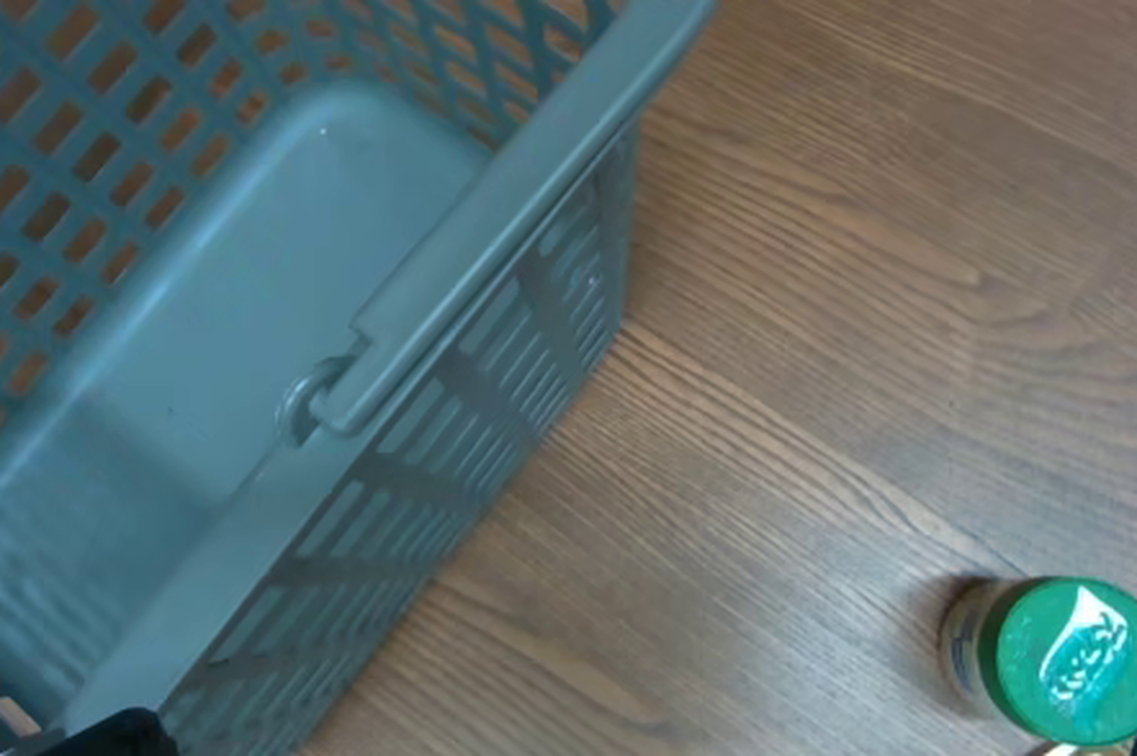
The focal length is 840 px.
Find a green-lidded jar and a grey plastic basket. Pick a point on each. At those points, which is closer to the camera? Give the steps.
Green-lidded jar: at (1050, 641), depth ≈ 32.3 cm
Grey plastic basket: at (212, 235), depth ≈ 44.5 cm
Comparison: 32.3 < 44.5
Closer: green-lidded jar
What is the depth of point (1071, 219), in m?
0.44
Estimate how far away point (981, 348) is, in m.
0.43
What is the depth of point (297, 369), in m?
0.43
